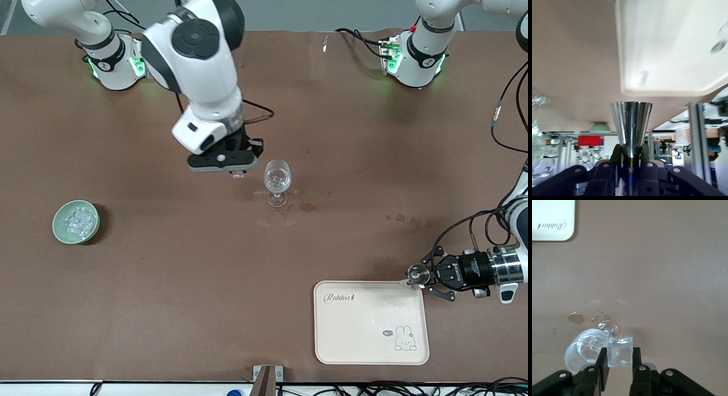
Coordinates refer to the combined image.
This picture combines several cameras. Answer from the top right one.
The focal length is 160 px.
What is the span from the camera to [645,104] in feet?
0.440

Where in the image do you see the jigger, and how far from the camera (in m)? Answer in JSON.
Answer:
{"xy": [631, 127], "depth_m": 0.136}

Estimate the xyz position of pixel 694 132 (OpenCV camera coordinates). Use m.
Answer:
(0.209, 0.110, 0.494)

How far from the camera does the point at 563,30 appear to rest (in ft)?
0.651

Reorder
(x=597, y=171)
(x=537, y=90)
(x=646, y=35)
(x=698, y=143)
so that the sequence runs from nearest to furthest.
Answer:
(x=597, y=171)
(x=646, y=35)
(x=537, y=90)
(x=698, y=143)

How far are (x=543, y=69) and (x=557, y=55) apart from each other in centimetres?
7.0

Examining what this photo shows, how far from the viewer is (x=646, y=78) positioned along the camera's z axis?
335 mm

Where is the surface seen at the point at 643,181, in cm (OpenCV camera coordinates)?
(0.8, 4.9, 9.1)

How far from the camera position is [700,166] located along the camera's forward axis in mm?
453

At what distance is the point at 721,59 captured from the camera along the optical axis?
9.87 inches

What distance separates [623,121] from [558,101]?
1.499 feet

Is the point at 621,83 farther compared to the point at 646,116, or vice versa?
the point at 621,83

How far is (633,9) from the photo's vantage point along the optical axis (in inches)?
6.29

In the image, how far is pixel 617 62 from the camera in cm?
27.0

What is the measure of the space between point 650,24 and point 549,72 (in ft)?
0.742

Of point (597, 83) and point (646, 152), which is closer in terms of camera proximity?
point (646, 152)

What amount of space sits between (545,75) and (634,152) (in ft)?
0.892

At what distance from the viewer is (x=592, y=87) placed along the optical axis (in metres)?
0.400
